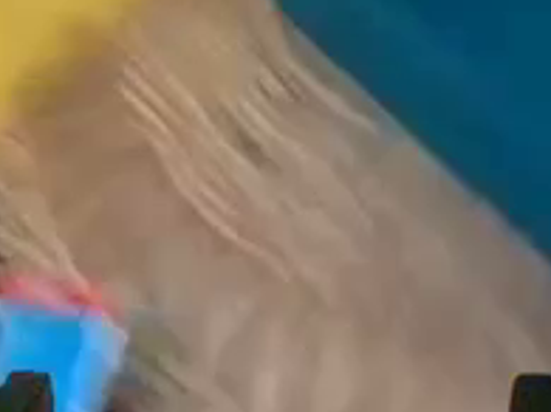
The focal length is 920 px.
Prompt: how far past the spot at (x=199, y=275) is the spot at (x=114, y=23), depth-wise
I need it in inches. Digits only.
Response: 1.7

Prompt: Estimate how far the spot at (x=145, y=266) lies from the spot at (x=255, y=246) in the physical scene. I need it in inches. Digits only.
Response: 1.2

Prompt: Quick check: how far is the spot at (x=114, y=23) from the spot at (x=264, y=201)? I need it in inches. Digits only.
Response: 3.2

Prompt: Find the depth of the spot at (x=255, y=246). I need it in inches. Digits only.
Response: 9.5

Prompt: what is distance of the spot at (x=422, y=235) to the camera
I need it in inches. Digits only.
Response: 9.1

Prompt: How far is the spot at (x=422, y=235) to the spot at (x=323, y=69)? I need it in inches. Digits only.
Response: 2.3

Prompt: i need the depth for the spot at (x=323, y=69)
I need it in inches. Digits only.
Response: 10.2

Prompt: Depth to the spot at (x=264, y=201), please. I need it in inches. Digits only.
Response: 9.7

